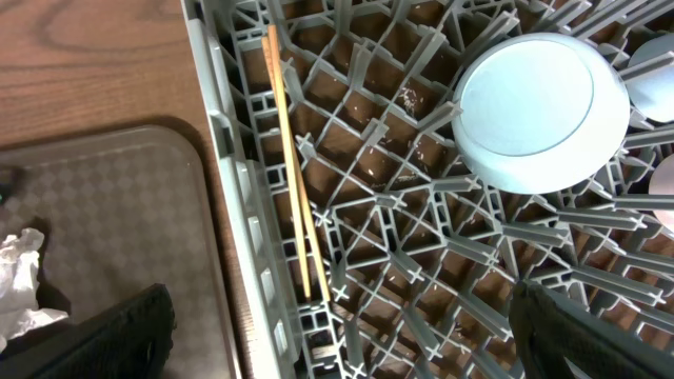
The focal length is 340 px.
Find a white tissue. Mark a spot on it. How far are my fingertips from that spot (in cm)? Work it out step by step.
Where the fingertips would meet: at (333, 313), depth ≈ 9.5 cm
White tissue: at (22, 319), depth ≈ 30.2 cm
Forward = object depth - fingertip depth = 30.2 - 9.5 = 20.7 cm
Right of the fingertips ≈ -27.7 cm
Down from the fingertips ≈ 8.2 cm
Distance = √(forward² + right² + down²) = √(20.7² + (-27.7)² + 8.2²) = 35.5 cm
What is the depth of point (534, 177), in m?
0.234
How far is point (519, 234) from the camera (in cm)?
29.4
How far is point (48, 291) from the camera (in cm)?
31.7
